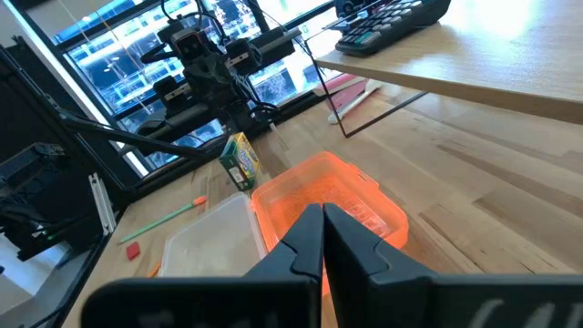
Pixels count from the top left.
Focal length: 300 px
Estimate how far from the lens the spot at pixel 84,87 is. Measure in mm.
2125 millimeters
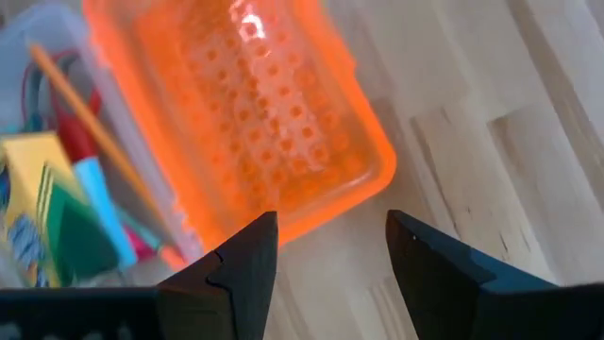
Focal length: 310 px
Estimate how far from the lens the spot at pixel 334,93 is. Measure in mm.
219 millimeters
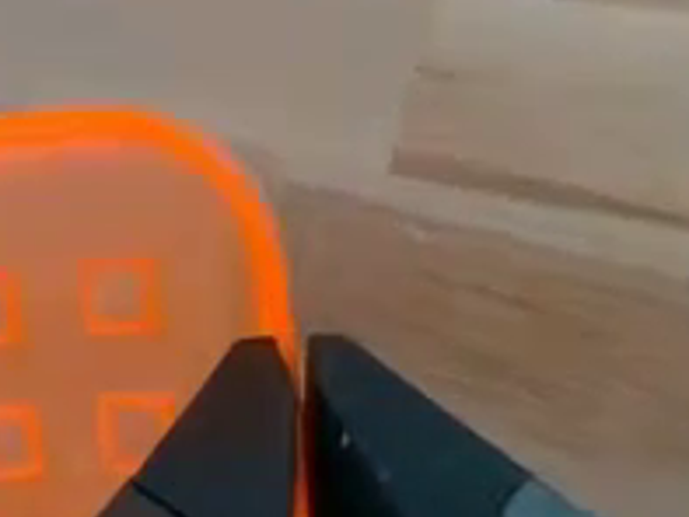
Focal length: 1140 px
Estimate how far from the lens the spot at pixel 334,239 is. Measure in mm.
216 millimeters
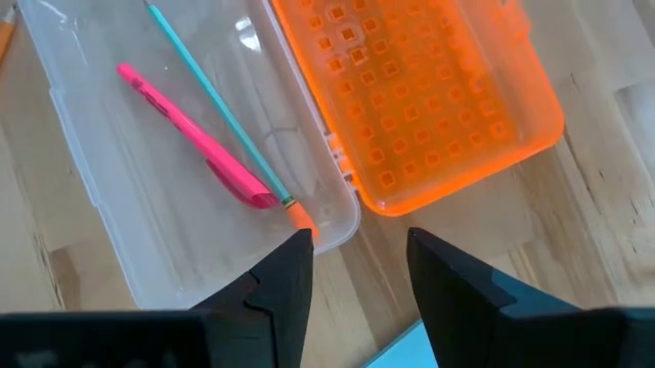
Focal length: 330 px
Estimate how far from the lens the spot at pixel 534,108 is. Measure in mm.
214 millimeters
